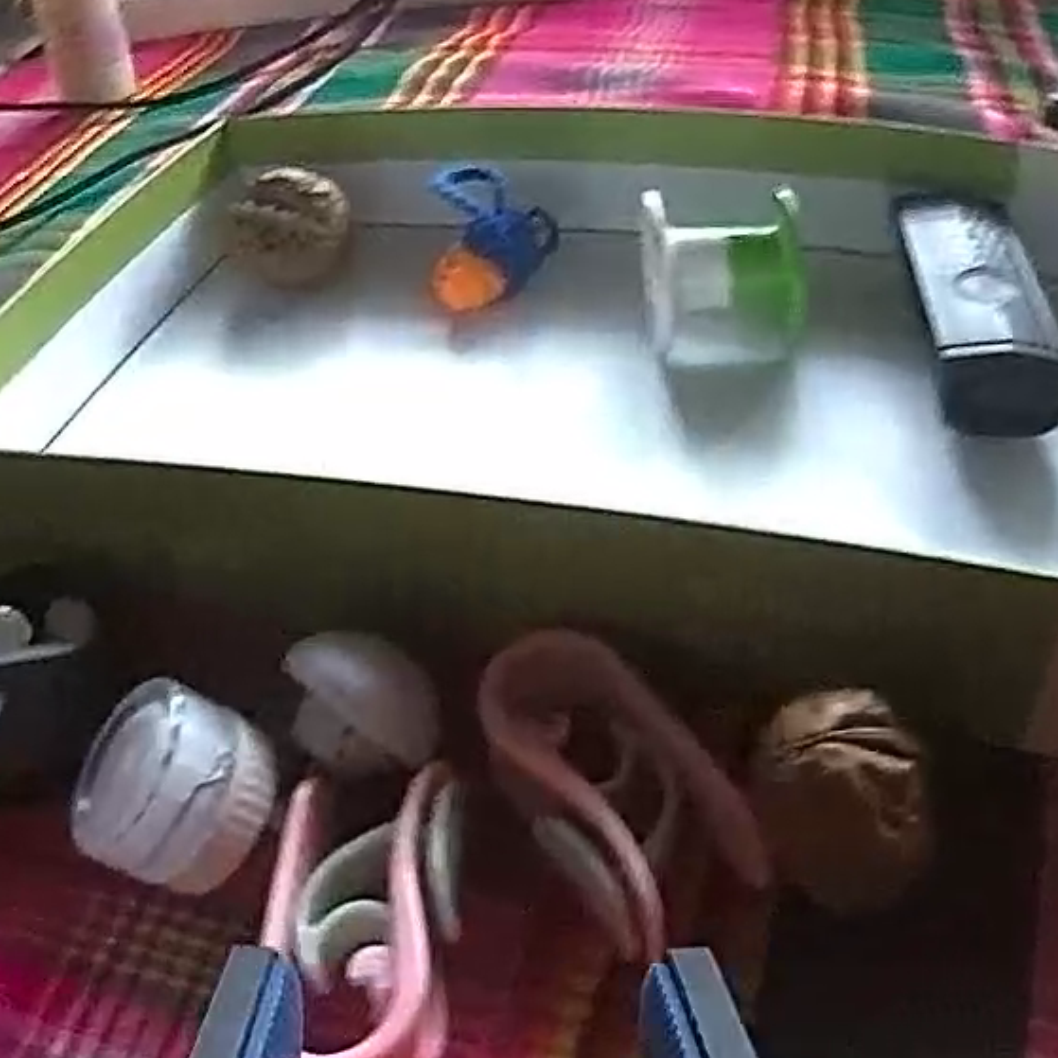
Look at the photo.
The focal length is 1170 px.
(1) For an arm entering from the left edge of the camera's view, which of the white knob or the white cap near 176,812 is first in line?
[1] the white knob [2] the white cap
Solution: [2] the white cap
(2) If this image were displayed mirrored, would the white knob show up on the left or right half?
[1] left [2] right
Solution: [2] right
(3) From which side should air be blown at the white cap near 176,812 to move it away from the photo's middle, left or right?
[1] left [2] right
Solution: [2] right
